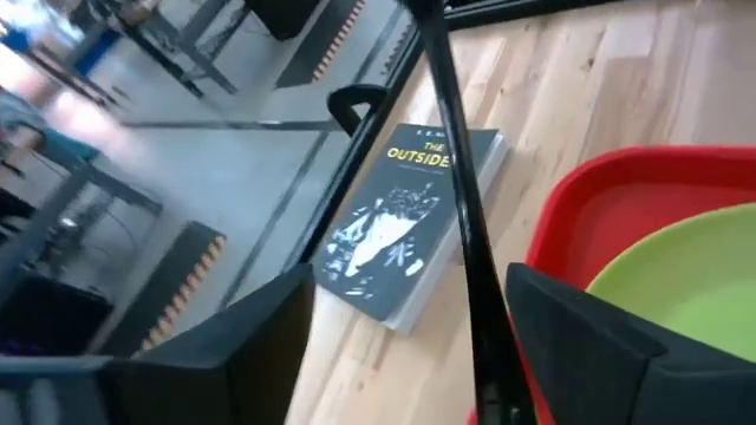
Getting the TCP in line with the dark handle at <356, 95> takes four centimetres left and three centimetres up.
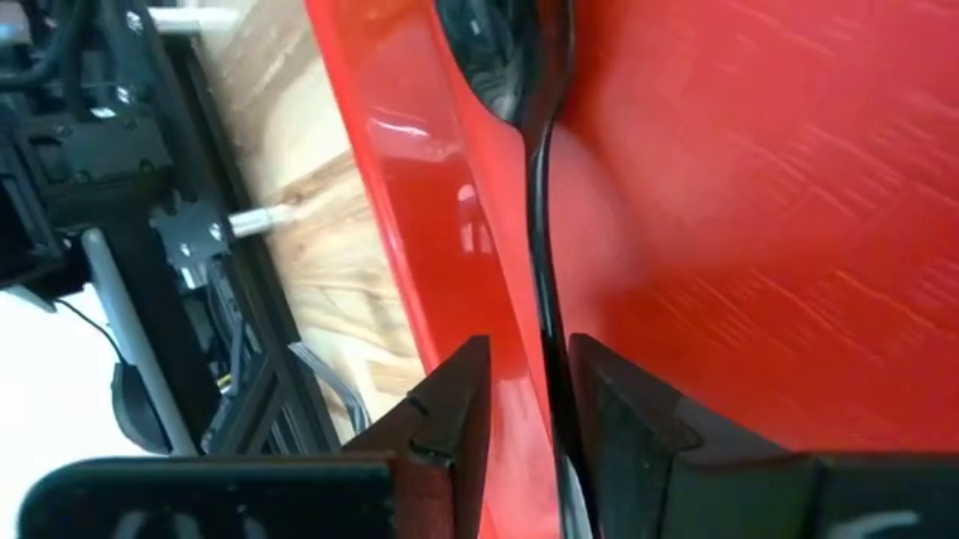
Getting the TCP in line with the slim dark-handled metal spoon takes one centimetre left and seven centimetres up.
